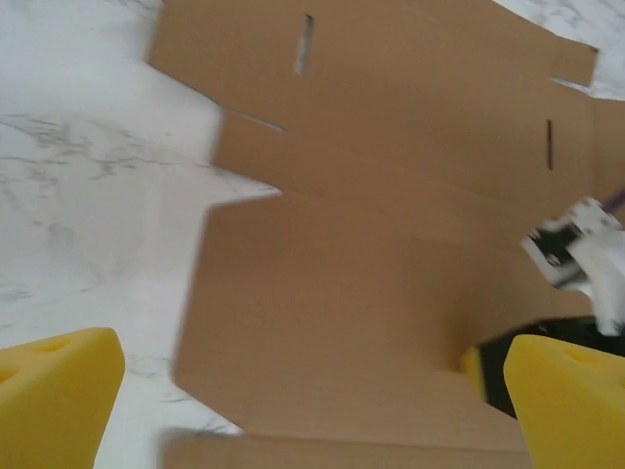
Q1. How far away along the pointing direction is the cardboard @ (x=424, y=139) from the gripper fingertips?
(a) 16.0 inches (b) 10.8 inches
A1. b

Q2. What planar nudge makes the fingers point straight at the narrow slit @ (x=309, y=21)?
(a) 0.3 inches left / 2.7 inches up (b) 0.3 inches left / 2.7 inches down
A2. a

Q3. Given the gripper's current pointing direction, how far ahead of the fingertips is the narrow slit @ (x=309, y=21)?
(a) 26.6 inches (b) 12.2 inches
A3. b

